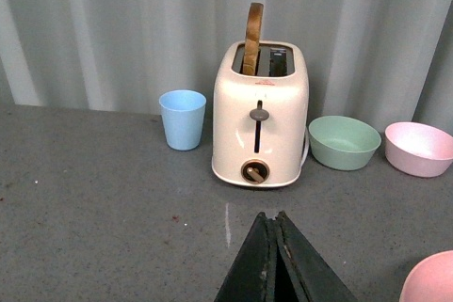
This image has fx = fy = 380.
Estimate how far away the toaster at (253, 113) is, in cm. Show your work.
True size ~ 12.3 cm
Edge pixels: (213, 113), (306, 114)
Apparent size = sqrt((306 - 213)**2 + (114 - 113)**2) = 93 px
Depth = focal length * true size / apparent size = 380 * 12.3 / 93 = 50.3 cm
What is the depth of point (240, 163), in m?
0.52
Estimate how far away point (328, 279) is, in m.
0.07
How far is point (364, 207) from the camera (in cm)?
53.2
